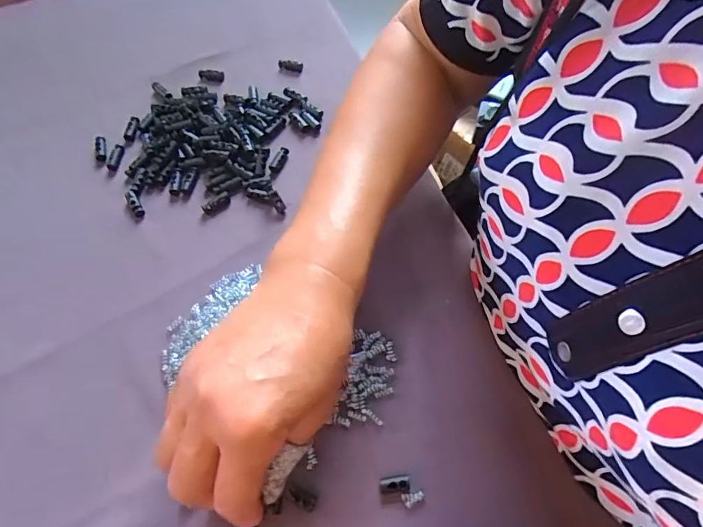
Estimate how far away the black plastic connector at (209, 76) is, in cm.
44.8
